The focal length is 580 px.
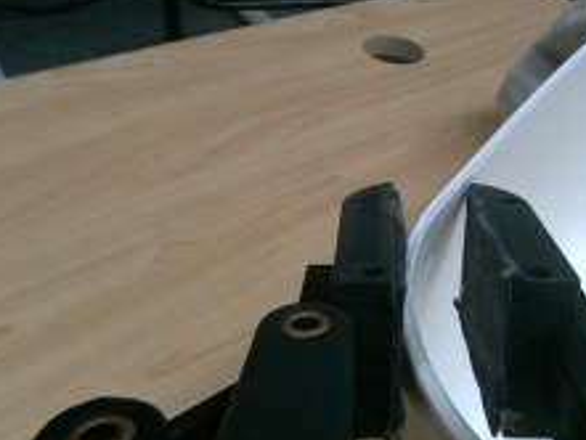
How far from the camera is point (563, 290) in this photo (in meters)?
0.071

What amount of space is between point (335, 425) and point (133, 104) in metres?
0.355

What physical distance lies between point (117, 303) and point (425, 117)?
9.03 inches

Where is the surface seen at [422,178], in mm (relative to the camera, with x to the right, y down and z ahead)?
(77, -24, 335)

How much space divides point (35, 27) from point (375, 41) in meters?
1.523

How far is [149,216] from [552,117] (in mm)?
204

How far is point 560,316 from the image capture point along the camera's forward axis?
0.072m

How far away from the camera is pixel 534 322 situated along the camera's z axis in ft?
0.238

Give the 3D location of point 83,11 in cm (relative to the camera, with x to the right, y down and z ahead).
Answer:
(-61.2, -61.8, 180.6)

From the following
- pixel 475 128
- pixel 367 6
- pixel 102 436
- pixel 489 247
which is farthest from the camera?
pixel 367 6

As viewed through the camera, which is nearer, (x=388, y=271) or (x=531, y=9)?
(x=388, y=271)

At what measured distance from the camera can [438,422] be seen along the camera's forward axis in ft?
0.260

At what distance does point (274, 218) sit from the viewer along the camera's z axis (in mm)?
307

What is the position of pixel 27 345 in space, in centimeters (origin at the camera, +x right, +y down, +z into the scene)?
(-10.6, 5.1, 25.0)

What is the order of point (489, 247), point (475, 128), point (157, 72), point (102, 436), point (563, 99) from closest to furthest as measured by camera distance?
point (102, 436), point (489, 247), point (563, 99), point (475, 128), point (157, 72)

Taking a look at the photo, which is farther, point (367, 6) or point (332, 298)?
point (367, 6)

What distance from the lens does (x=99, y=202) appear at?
1.030 feet

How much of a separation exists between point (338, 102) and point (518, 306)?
335mm

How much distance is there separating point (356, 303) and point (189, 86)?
1.143 feet

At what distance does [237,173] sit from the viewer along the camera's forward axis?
33.5 centimetres

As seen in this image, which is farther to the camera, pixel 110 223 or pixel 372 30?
pixel 372 30

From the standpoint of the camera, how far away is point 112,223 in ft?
0.994

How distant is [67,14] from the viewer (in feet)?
5.846
